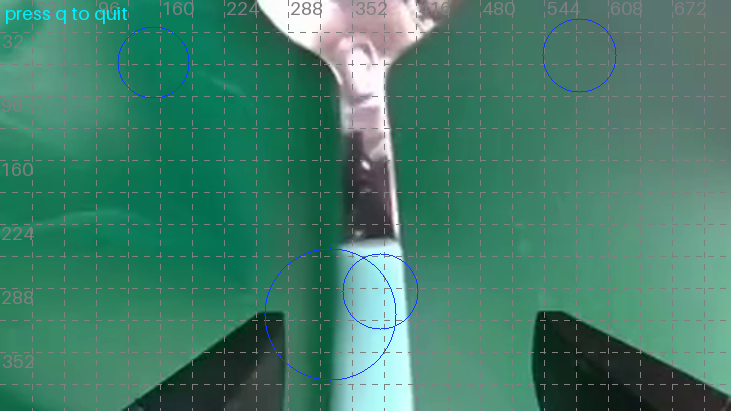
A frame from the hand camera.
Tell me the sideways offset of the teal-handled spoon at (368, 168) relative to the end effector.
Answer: 0.9 cm left
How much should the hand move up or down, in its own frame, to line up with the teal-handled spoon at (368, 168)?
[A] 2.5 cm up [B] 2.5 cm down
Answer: A
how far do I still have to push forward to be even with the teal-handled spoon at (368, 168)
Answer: 1.3 cm
